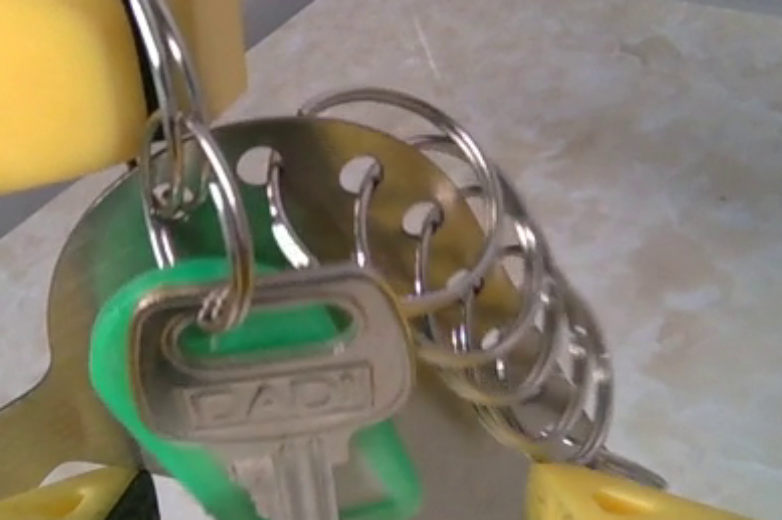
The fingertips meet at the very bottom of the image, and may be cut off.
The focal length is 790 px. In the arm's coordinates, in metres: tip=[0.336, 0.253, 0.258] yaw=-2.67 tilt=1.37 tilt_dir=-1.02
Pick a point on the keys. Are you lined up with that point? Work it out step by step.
Keys: pixel (274, 396)
Where the gripper would land if lowered straight down: (339, 503)
Gap right in the image ≈ 0.001 m
Gap up in the image ≈ 0.000 m
Image right, in the arm's axes = (cos(yaw), sin(yaw)) = (cos(-2.67), sin(-2.67)) = (-0.891, -0.454)
Image up, in the arm's axes = (-sin(yaw), cos(yaw)) = (0.454, -0.891)
Move = gap right * image right + gap up * image up = 0.001 * (-0.891, -0.454) + 0.000 * (0.454, -0.891) = (-0.001, 0.000) m
Target = tip + move = (0.336, 0.253) + (-0.001, 0.000) = (0.335, 0.253) m
Length of the move = sqrt((-0.001)^2 + 0.000^2) = 0.001 m
Lined up (within 0.02 m)? 0.001 < 0.02, so yes
